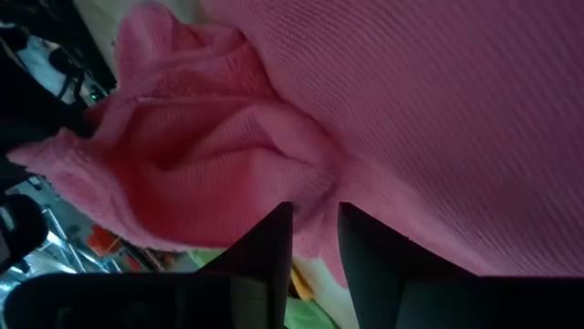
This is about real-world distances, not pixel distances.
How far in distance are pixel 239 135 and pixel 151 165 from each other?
0.038 meters

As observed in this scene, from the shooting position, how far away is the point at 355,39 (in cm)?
9.0

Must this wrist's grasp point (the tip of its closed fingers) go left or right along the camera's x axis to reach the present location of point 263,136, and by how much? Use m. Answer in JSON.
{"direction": "left", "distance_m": 0.024}

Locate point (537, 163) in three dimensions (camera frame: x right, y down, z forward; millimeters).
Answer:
(60, -1, 72)

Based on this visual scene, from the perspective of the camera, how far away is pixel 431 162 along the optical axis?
0.095 meters

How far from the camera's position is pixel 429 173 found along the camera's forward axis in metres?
0.098

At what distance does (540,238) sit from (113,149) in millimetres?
148

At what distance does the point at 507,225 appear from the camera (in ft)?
0.286

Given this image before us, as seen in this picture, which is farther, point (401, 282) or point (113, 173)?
point (113, 173)

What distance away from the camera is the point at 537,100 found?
0.066 metres

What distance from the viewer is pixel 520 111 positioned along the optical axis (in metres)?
0.069

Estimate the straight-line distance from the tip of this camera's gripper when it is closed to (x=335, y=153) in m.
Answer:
0.029

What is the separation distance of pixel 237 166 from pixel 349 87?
58mm

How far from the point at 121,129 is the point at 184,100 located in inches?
1.10

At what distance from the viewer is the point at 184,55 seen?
13.2cm

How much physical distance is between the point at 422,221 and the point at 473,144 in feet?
0.129

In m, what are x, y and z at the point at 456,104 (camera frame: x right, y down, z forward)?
(0.043, -0.017, 0.079)

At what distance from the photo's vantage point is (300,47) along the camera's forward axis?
105 millimetres

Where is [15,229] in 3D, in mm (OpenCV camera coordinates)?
(-174, 39, 183)

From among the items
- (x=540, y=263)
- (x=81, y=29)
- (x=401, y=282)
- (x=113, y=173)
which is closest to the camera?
(x=401, y=282)

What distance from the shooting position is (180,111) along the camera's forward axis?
0.128 m

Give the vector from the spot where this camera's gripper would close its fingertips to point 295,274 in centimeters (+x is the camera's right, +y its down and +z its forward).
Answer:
(-0.9, 10.1, 21.9)

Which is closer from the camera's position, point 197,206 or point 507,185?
point 507,185

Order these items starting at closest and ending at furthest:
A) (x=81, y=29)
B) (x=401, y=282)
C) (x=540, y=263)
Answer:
(x=401, y=282)
(x=540, y=263)
(x=81, y=29)

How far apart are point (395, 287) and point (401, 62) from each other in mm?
59

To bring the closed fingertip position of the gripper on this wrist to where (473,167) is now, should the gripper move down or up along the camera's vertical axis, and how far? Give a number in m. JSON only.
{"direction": "up", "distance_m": 0.019}

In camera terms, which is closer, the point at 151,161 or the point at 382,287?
the point at 382,287
